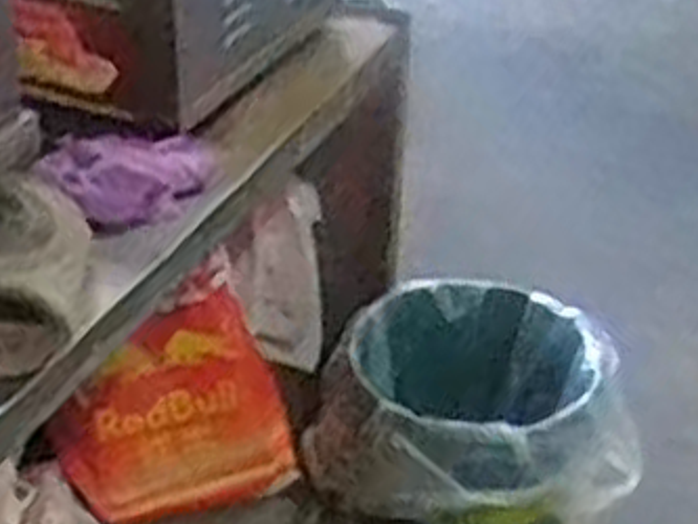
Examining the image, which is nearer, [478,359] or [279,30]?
[279,30]

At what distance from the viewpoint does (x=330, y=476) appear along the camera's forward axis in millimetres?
1556

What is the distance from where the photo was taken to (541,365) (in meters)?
1.643

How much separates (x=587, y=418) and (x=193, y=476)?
1.491ft

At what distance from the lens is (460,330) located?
168.6cm

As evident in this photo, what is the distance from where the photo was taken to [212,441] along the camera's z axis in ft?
5.175

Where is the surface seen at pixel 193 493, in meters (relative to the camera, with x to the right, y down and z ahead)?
(-0.176, 0.266, 1.584)

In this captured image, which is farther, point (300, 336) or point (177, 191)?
point (300, 336)

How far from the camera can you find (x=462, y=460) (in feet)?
4.884

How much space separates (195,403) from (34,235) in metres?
0.604

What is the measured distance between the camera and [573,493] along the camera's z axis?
5.213ft

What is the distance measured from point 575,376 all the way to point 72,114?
693mm

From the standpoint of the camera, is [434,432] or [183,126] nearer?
[183,126]

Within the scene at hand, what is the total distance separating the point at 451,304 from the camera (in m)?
1.681

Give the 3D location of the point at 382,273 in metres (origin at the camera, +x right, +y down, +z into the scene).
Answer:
(0.043, 0.015, 1.728)

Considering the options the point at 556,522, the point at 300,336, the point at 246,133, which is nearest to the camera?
the point at 246,133

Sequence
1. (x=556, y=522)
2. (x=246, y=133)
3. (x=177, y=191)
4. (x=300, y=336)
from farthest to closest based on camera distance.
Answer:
(x=300, y=336)
(x=556, y=522)
(x=246, y=133)
(x=177, y=191)

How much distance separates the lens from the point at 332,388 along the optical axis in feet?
5.930

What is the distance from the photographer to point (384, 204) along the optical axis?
1.680 metres

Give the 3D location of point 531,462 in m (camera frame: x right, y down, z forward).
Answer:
(0.201, 0.221, 1.491)

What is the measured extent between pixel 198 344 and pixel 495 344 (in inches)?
14.51

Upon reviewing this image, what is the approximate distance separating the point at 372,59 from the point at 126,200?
0.435 m

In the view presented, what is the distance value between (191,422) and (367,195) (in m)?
0.348
